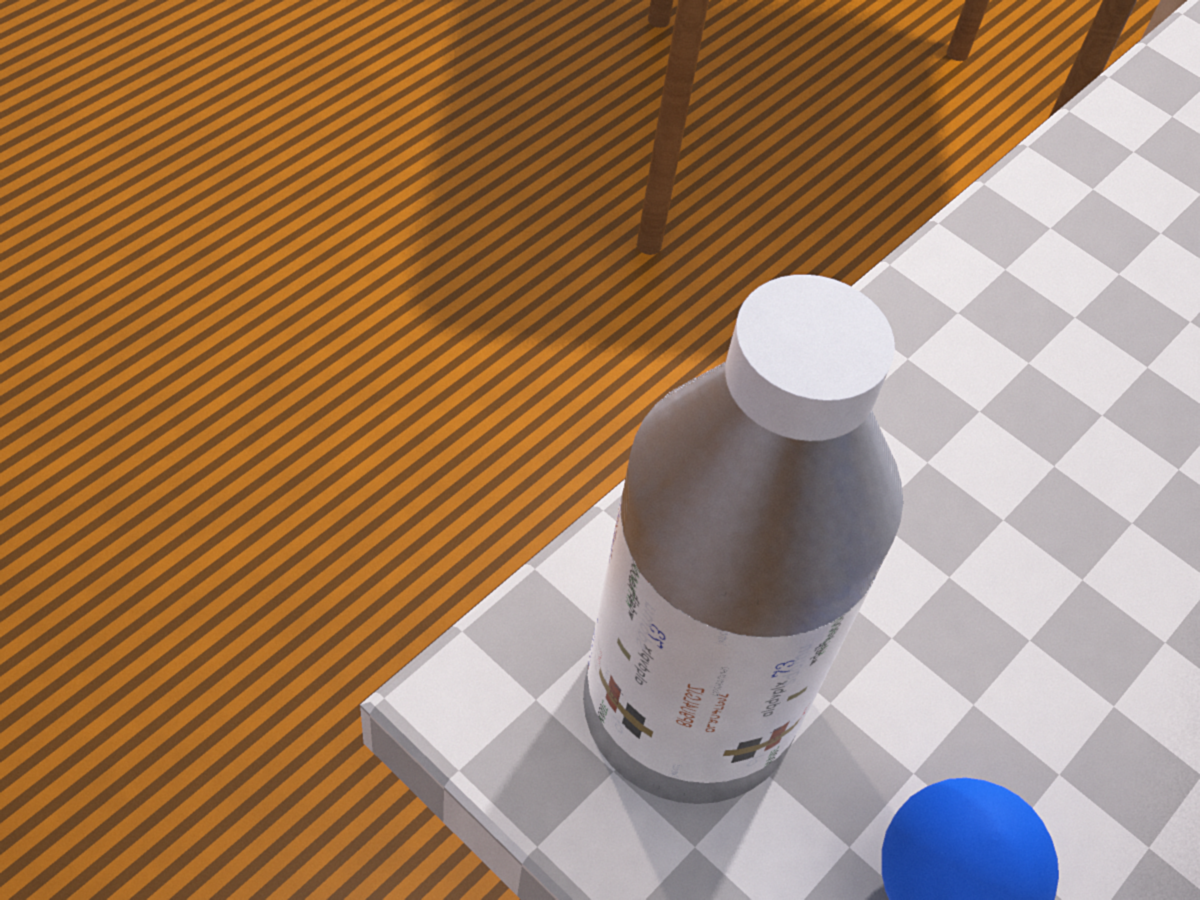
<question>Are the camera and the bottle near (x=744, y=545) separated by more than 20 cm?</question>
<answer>yes</answer>
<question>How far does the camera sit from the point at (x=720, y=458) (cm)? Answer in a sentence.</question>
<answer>The depth is 29.0 cm.</answer>
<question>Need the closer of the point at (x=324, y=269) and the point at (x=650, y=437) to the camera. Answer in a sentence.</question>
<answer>The point at (x=650, y=437) is the nearer one.</answer>
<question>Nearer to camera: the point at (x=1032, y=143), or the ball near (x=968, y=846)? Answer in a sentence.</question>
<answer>The ball near (x=968, y=846) is nearer.</answer>
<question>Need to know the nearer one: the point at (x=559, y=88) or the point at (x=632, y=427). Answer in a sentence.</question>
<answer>The point at (x=632, y=427) is in front.</answer>
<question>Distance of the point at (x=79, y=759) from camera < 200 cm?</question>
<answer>yes</answer>
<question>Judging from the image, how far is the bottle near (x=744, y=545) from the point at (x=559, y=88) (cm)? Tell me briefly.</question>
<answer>About 152.7 cm apart.</answer>
